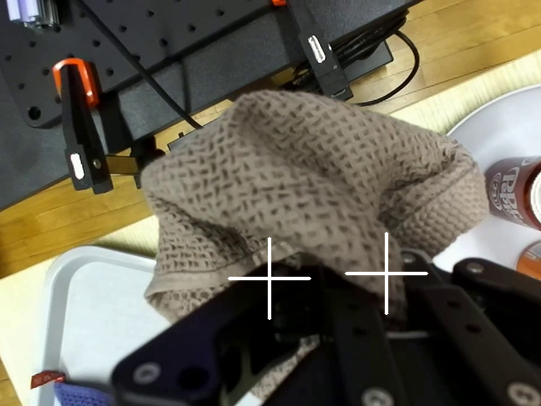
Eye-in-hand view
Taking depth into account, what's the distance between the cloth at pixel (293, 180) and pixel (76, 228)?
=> 50.2 in
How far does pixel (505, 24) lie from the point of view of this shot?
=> 39.7 in
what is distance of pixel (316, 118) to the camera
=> 5.5 in
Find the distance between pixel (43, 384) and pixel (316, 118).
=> 18.3 in
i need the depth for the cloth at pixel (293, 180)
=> 4.9 in
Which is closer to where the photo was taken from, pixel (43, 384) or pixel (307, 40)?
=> pixel (307, 40)
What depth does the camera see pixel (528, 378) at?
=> 2.8 in
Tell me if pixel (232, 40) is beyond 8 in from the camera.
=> yes
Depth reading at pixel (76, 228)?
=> 49.3 in
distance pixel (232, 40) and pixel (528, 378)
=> 12.3 in
